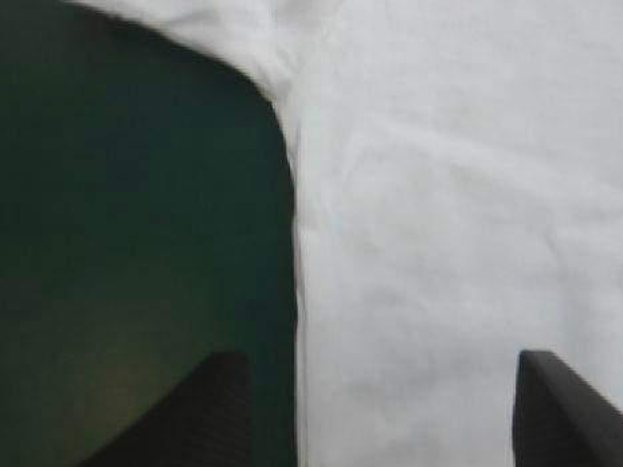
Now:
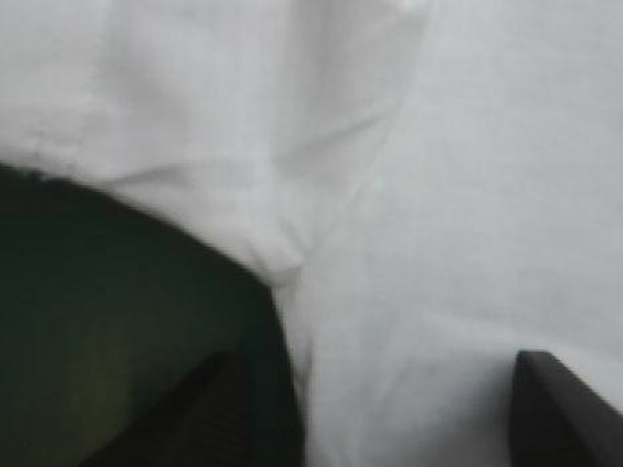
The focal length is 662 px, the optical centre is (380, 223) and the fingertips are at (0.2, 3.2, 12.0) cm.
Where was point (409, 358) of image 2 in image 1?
[364, 146]
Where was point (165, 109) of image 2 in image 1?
out of view
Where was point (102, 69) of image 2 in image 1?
out of view
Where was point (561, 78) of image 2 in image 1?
out of view
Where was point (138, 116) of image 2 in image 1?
out of view
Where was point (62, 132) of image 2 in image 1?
out of view
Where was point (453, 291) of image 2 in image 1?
[394, 103]
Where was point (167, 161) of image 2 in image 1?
[203, 7]
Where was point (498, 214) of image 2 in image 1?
[425, 57]
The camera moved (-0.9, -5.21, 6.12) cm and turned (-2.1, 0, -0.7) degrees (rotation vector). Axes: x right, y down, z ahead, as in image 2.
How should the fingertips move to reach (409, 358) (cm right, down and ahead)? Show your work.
Same point in image 1: (364, 146)
Lens distortion: small
Without the rotation = (364, 146) rotated by (2.1, 0, 0.7) degrees = (365, 121)
Parallax in y = 121 - 358 = -237 px
Pixels from centre = 121 - 223 = -102 px
Depth = (focal length * move down - pixels from centre * move ahead) / parallax = (662 * (-5.21) - (-102) * 6.12) / (-237) = (-3449.02 - (-624.24)) / (-237) = -2824.78 / (-237) = 11.9 cm
Right of the camera = (x - centre x) * depth / focal length = (409 - 380) * 11.9 / 662 = 0.5 cm
Down from the camera = (y - centre y) * depth / focal length = (358 - 223) * 11.9 / 662 = 2.4 cm
From the fingertips = (right, down, depth) - fingertips = (0.5, 2.4, 11.9) - (0.2, 3.2, 12.0) = (0.3, -0.8, -0.1) cm
If I closed now, would that point be between the fingertips? yes
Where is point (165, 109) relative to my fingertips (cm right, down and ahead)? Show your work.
Same point in image 1: out of view, so can't triangulate
Depth by eye: about 12.2 cm
Right of the camera = (x - centre x) * depth / focal length = (165 - 380) * 12.2 / 662 = -4.0 cm
Down from the camera = (y - centre y) * depth / focal length = (109 - 223) * 12.2 / 662 = -2.1 cm
From the fingertips = (right, down, depth) - fingertips = (-4.0, -2.1, 12.2) - (0.2, 3.2, 12.0) = (-4.2, -5.3, 0.2) cm
If I closed now, would that point be between the fingertips? no
